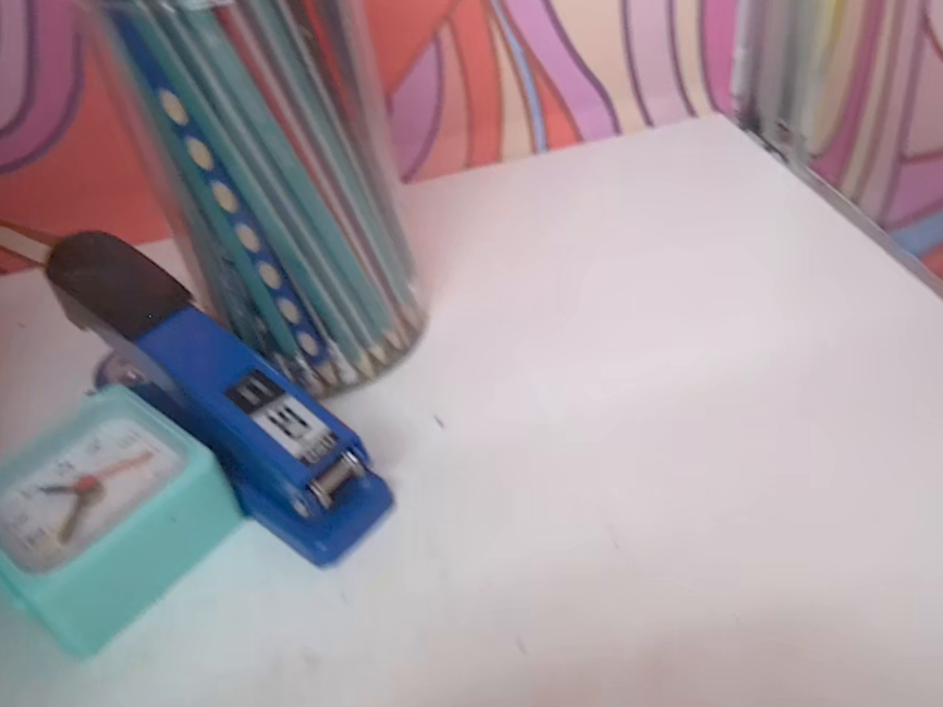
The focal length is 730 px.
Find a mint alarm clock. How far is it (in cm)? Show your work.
Location: (105, 508)
Opposite edges: (33, 441), (167, 587)
Span in pixels = sqrt((167 - 33)**2 + (587 - 441)**2) = 198 px
Real span ~ 6.2 cm
Depth = focal length * real span / span in pixels = 730 * 6.2 / 198 = 22.9 cm
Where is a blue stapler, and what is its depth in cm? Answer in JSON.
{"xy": [294, 459], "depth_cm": 21.3}
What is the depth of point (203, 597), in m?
0.22
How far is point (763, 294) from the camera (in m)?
0.31
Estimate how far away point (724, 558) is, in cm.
21.6
